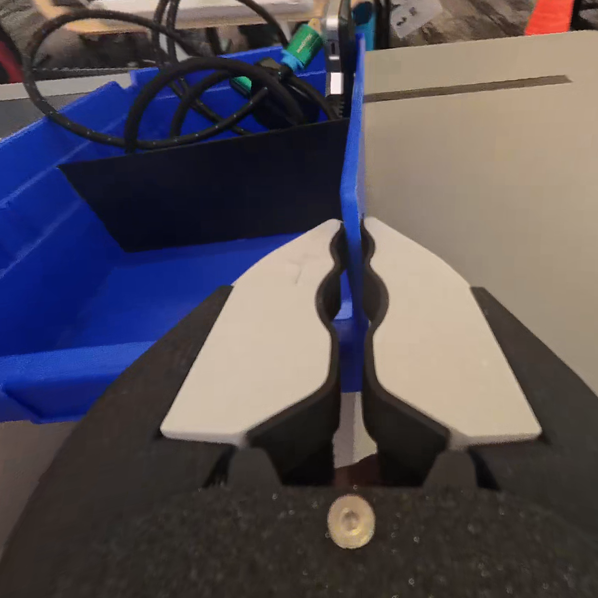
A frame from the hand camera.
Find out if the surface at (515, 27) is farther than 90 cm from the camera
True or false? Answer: true
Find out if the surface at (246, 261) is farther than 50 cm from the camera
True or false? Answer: false
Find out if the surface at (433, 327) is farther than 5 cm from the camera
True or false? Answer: true
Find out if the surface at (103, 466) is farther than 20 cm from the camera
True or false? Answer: false
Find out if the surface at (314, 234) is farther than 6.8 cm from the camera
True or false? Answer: true
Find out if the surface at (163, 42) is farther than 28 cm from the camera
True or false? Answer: true
